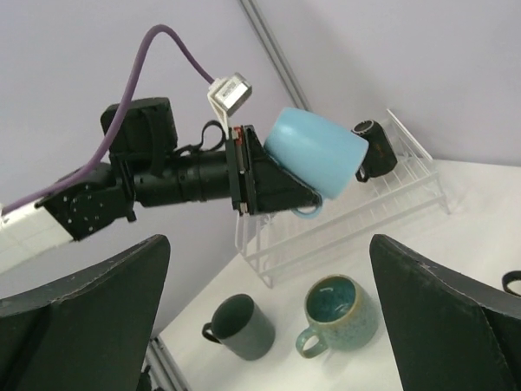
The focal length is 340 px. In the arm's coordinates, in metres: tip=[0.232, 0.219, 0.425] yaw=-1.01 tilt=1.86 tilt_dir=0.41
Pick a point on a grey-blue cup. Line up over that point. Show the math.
Grey-blue cup: pixel (340, 326)
Going straight down, the gripper lands: below the picture
Gap right in the picture ≈ -0.062 m
Gap up in the picture ≈ 0.206 m
Picture right, in the arm's axes = (cos(yaw), sin(yaw)) = (cos(-1.01), sin(-1.01)) = (0.532, -0.847)
Picture up, in the arm's axes = (-sin(yaw), cos(yaw)) = (0.847, 0.532)
Move = gap right × picture right + gap up × picture up = -0.062 × (0.532, -0.847) + 0.206 × (0.847, 0.532) = (0.141, 0.162) m
New position = tip + move = (0.232, 0.219) + (0.141, 0.162) = (0.373, 0.381) m
Distance to move = √(0.141² + 0.162²) = 0.215 m
Lined up before the move (within 0.02 m)? 0.215 ≥ 0.02, so no
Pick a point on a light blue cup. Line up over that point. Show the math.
Light blue cup: pixel (315, 148)
Going straight down, the gripper lands: below the picture
Gap right in the picture ≈ 0.015 m
Gap up in the picture ≈ 0.236 m
Picture right, in the arm's axes = (cos(yaw), sin(yaw)) = (cos(-1.01), sin(-1.01)) = (0.532, -0.847)
Picture up, in the arm's axes = (-sin(yaw), cos(yaw)) = (0.847, 0.532)
Move = gap right × picture right + gap up × picture up = 0.015 × (0.532, -0.847) + 0.236 × (0.847, 0.532) = (0.208, 0.113) m
New position = tip + move = (0.232, 0.219) + (0.208, 0.113) = (0.440, 0.332) m
Distance to move = √(0.208² + 0.113²) = 0.237 m
Lined up before the move (within 0.02 m)? 0.237 ≥ 0.02, so no
